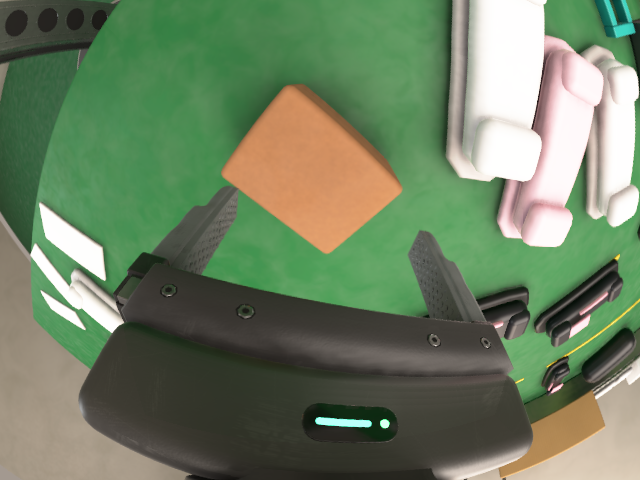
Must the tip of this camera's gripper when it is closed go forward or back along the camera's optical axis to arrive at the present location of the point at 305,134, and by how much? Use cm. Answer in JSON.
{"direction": "forward", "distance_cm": 3.4}

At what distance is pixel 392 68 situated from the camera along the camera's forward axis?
0.701 feet

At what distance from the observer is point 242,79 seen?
0.227 metres

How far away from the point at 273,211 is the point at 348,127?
10.1 centimetres

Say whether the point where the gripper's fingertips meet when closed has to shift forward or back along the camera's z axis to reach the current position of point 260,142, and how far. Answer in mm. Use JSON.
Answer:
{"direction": "forward", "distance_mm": 39}

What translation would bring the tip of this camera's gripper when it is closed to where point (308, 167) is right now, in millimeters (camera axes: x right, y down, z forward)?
(-15, -48, 50)

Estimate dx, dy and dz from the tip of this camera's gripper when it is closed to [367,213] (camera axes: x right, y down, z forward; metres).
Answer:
(0.036, -0.013, 0.071)

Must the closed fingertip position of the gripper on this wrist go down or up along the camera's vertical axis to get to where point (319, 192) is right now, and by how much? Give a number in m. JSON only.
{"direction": "up", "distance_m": 0.029}

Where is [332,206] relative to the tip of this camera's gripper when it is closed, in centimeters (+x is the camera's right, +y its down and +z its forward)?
(0.5, -1.8, 6.9)

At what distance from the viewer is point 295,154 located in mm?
196

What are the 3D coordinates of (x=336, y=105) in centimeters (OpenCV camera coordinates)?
(1.7, -13.8, 24.2)

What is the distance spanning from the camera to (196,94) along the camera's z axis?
0.235 metres

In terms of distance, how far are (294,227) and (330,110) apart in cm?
11.2

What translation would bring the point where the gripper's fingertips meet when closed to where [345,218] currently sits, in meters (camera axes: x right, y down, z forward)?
(0.017, -0.009, 0.075)

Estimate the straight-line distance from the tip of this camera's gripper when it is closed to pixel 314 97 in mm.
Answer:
123

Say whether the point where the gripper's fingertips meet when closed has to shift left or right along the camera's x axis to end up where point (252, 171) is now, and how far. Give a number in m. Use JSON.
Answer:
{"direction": "left", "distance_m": 0.062}

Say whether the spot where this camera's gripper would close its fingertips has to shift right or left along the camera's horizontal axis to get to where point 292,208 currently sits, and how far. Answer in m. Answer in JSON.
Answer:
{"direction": "left", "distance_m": 0.029}

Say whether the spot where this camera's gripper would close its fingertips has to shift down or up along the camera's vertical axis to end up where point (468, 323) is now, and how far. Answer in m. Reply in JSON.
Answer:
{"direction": "down", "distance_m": 0.037}

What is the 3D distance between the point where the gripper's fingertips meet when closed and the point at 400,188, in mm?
91

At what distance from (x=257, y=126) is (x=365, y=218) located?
120 mm
